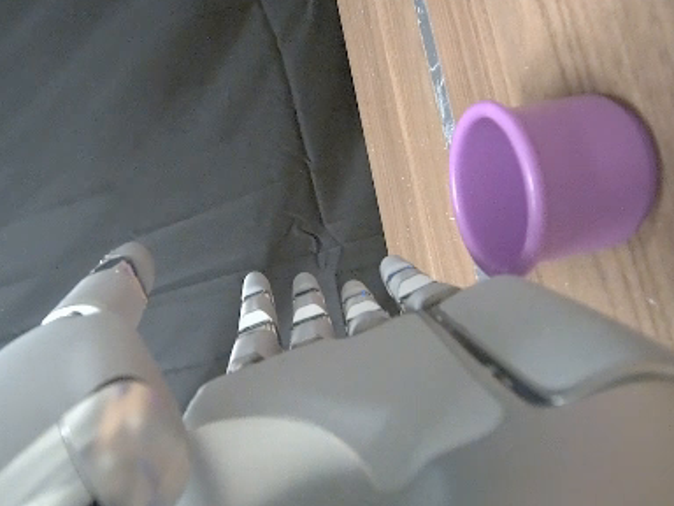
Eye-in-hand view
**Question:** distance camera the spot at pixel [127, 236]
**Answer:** 54.0 centimeters

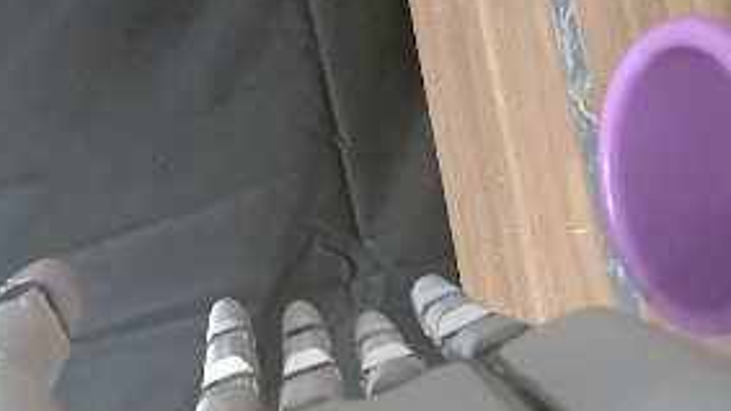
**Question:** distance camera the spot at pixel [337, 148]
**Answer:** 55.6 centimeters

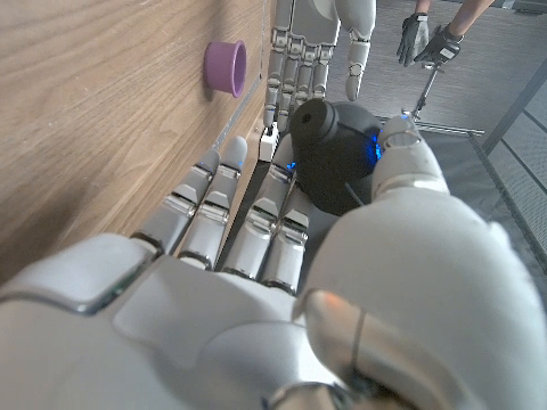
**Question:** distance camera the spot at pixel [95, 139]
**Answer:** 17.2 centimeters

